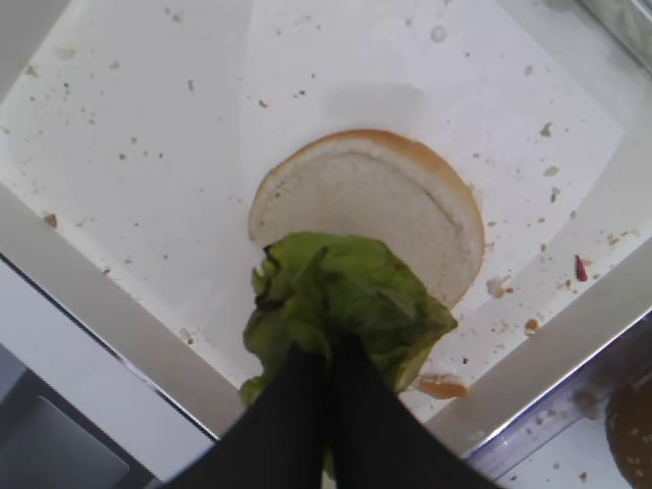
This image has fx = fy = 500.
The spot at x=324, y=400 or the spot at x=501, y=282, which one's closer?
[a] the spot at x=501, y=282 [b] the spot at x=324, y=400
[b] the spot at x=324, y=400
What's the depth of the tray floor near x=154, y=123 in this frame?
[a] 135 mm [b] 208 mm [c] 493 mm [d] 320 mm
[b] 208 mm
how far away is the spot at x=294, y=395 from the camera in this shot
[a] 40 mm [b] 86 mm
[b] 86 mm
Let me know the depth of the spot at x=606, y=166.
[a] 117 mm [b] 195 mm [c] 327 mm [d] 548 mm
[b] 195 mm
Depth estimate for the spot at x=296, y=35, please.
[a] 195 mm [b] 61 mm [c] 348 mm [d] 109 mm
[a] 195 mm
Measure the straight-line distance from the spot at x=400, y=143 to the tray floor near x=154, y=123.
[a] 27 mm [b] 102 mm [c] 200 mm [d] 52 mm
[b] 102 mm
